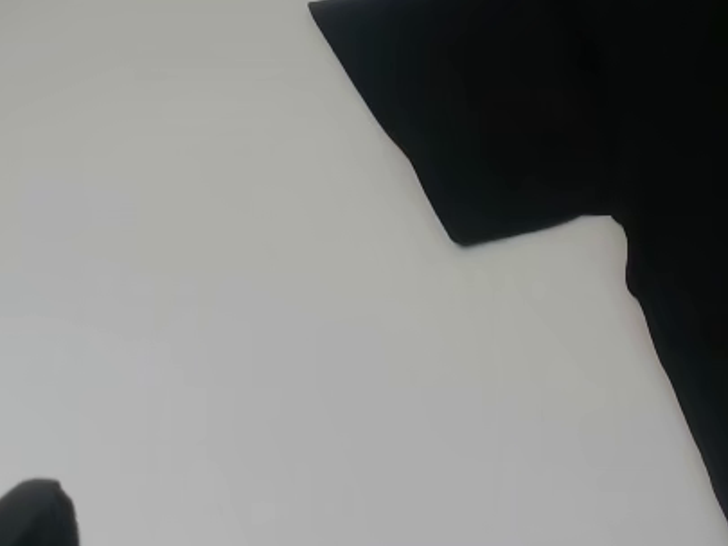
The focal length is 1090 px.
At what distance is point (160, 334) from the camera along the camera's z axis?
0.469m

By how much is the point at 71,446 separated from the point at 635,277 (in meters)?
0.250

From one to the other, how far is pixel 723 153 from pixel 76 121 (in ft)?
1.037

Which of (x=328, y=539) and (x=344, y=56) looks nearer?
(x=328, y=539)

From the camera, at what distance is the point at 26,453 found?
0.435 meters

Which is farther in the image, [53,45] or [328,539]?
[53,45]

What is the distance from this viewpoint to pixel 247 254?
0.496m

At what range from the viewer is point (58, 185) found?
0.519m

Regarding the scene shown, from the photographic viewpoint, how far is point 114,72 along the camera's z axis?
56.6 centimetres

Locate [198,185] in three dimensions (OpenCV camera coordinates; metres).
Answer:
(-0.079, -0.042, 0.521)

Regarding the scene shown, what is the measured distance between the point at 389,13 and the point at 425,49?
0.117ft

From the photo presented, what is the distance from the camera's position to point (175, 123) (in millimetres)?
545

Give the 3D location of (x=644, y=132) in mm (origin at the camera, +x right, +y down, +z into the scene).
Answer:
(137, -69, 531)

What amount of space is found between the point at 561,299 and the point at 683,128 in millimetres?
118

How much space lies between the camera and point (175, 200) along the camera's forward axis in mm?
515

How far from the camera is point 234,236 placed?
503mm

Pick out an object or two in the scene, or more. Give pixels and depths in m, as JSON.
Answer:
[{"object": "sleeve", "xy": [466, 83], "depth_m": 0.556}]
